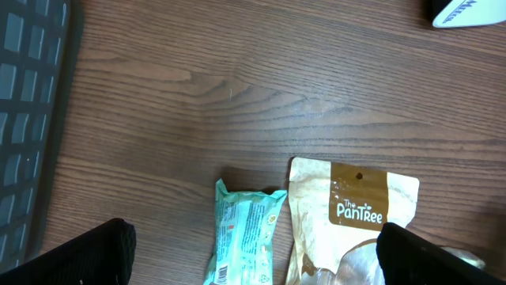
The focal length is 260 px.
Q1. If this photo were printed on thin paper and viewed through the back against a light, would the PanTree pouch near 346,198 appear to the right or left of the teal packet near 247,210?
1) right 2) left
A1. 2

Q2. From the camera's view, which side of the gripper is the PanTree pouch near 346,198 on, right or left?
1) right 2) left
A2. 1

